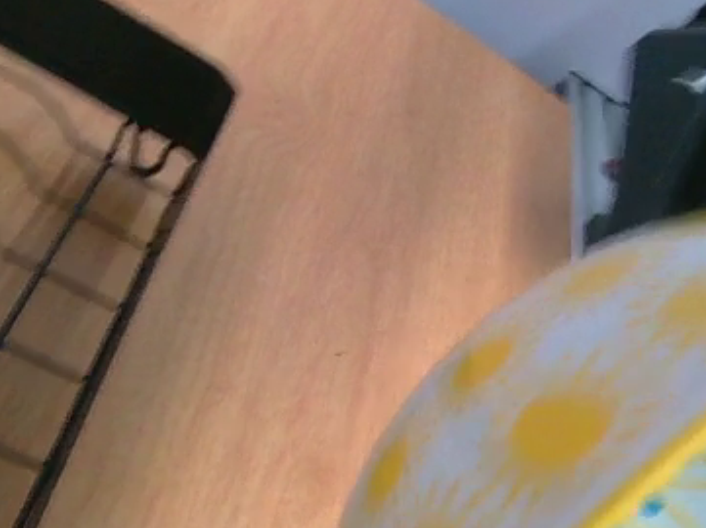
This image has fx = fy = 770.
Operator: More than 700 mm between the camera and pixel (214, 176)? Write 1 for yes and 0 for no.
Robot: 0
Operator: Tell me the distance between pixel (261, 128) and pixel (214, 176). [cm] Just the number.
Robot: 5.8
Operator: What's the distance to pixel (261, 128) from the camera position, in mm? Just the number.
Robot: 439
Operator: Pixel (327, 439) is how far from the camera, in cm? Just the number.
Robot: 33.2
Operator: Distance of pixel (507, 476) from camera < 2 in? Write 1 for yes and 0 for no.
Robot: 0
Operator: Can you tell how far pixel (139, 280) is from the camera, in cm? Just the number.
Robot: 28.9
